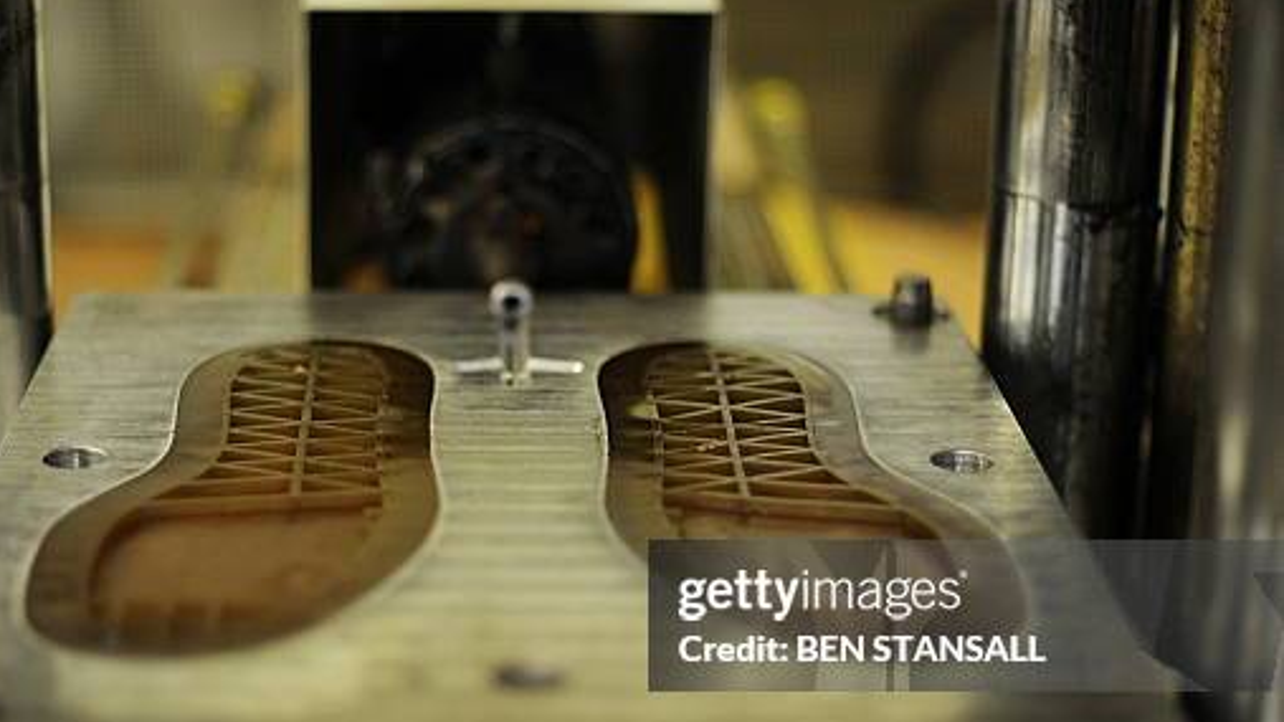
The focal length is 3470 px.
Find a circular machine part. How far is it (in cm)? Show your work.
Position in the image: (510, 209)
Edge pixels: (381, 206), (634, 214)
Size in the image = sqrt((634 - 381)**2 + (214 - 206)**2) = 253 px
Actual size ~ 11.4 cm
Depth = focal length * actual size / size in the image = 3470 * 11.4 / 253 = 156.4 cm
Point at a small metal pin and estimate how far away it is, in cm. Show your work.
Position in the image: (512, 328)
Edge pixels: (510, 279), (517, 383)
Size in the image = sqrt((517 - 510)**2 + (383 - 279)**2) = 104 px
Actual size ~ 4.0 cm
Depth = focal length * actual size / size in the image = 3470 * 4.0 / 104 = 133.5 cm
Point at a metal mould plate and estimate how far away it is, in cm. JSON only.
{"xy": [492, 507], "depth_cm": 120.2}
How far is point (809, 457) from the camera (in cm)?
127.9
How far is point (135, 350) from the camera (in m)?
1.38
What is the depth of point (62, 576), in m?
1.16
